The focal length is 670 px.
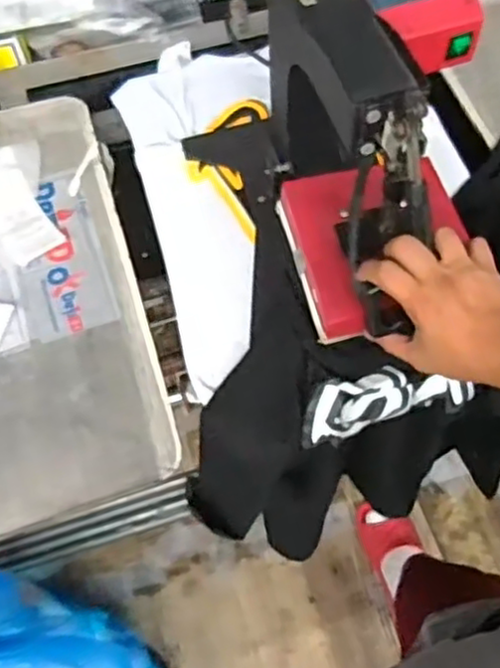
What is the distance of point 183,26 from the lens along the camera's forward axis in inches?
38.60

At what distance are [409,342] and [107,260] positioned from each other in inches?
16.38

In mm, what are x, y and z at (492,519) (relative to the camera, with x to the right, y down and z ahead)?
(525, 397, 1457)

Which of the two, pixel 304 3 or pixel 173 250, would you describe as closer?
pixel 304 3

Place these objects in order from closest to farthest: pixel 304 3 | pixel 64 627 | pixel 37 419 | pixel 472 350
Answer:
pixel 472 350 → pixel 304 3 → pixel 37 419 → pixel 64 627

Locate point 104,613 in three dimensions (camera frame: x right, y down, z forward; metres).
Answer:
(-0.276, 0.533, 1.368)

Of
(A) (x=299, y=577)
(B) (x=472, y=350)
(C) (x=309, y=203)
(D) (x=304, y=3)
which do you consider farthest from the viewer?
(A) (x=299, y=577)

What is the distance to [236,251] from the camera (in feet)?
2.710

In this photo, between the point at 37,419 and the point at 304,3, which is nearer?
the point at 304,3

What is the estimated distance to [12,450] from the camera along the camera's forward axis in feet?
2.440

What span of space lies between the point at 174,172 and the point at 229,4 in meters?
0.301

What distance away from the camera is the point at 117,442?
74.1 centimetres

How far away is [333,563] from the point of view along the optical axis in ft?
4.716

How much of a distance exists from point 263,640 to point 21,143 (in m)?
1.041

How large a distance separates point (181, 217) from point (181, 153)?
0.093 metres

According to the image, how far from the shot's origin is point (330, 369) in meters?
0.678

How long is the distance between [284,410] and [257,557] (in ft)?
2.877

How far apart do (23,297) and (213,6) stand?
522 millimetres

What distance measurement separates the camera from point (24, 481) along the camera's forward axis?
729mm

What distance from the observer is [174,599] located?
4.640 feet

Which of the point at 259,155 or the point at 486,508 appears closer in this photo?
the point at 259,155

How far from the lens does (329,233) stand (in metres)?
0.637

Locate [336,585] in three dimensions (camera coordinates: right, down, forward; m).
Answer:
(0.180, 0.512, 1.420)
